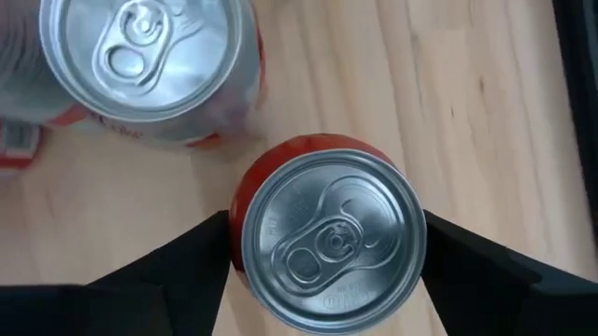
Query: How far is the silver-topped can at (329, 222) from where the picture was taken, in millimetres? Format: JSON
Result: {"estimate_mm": 88}
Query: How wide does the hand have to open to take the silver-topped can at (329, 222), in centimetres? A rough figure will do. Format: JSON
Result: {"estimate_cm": 5}
